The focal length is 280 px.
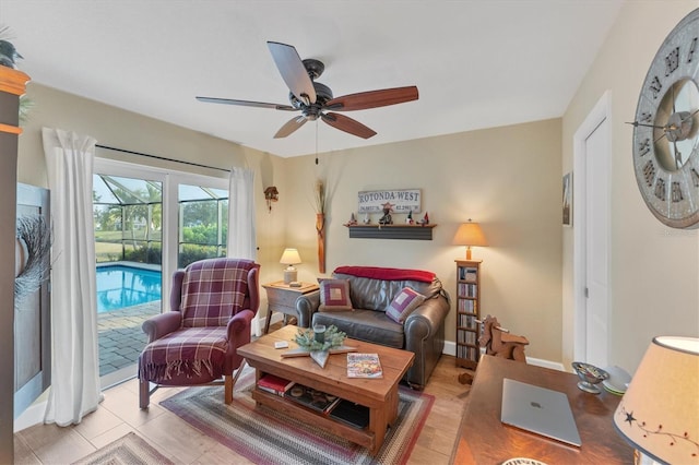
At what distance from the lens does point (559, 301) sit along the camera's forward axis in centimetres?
269

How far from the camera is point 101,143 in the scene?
2.38 m

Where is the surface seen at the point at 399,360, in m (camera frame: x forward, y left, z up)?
(1.99, -0.35, -0.92)

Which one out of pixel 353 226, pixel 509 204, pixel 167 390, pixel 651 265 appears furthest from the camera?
pixel 353 226

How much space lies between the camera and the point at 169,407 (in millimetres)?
2141

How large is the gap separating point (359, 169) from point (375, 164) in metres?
0.23

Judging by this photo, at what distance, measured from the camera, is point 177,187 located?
3.01 metres

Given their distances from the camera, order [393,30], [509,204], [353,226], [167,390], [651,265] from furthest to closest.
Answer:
[353,226], [509,204], [167,390], [393,30], [651,265]

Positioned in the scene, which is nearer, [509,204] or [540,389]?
[540,389]

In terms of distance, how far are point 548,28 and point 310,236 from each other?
10.8 feet

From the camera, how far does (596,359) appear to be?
1.94 m

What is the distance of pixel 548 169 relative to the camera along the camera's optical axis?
2.71m

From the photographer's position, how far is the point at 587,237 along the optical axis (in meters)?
2.07

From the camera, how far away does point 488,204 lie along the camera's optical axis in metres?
2.98

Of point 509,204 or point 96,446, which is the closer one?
point 96,446

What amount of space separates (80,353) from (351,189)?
3052 mm

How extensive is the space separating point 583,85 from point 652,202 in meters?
1.41

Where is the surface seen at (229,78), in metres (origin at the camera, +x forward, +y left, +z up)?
(1.99, 0.86, 1.11)

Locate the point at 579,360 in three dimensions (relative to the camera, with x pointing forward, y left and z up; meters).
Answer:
(2.15, -1.78, -0.99)

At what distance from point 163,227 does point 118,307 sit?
0.84 meters

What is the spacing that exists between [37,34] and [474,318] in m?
3.77

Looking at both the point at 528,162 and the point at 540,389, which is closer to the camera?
the point at 540,389

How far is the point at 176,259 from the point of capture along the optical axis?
302 centimetres
